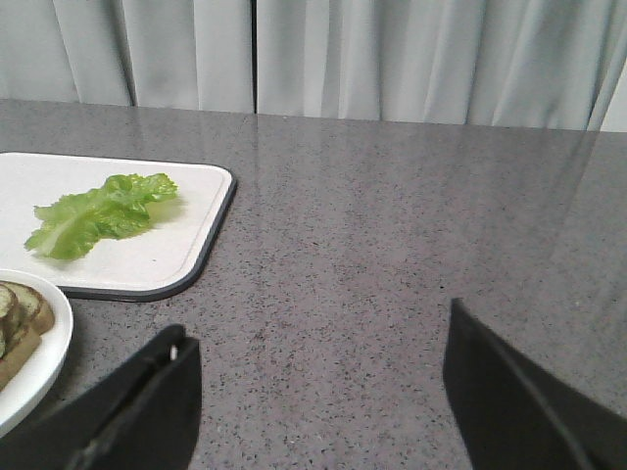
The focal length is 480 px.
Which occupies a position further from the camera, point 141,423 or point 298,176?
point 298,176

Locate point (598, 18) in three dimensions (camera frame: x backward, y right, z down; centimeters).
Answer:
(-66.7, 39.4, -28.2)

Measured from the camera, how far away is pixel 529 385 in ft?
0.266

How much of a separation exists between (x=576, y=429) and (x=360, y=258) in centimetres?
39.1

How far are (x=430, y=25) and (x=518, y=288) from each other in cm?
42.4

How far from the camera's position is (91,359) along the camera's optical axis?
344 mm

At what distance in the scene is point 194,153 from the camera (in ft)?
2.088

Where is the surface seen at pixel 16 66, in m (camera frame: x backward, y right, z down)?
(-0.755, -0.457, -0.245)

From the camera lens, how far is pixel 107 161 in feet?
1.941

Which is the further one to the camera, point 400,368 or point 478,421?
point 400,368

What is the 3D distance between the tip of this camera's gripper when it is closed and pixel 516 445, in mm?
48

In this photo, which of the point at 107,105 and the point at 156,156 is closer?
the point at 156,156

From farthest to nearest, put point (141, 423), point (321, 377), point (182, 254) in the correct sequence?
point (182, 254), point (321, 377), point (141, 423)

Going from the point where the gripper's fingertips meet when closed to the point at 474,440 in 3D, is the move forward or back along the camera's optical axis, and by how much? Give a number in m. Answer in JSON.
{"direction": "back", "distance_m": 0.018}

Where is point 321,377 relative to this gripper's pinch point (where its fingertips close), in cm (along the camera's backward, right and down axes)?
(-22.3, 0.5, 7.6)

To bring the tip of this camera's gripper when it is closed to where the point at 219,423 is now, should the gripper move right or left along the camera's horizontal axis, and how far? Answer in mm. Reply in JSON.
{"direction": "left", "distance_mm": 60}

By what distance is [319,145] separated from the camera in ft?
2.229

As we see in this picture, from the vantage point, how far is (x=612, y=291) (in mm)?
436

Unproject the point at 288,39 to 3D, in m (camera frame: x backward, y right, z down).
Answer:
(-0.720, -0.033, -0.273)

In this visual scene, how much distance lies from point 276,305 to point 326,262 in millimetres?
74

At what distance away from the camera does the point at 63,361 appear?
1.060 feet

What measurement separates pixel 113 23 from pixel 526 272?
2.171ft

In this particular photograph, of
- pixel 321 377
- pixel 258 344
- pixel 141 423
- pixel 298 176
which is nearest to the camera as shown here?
pixel 141 423

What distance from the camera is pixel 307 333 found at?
37.4 cm

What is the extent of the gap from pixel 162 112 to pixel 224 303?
1.506 ft

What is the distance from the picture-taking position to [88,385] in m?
0.326
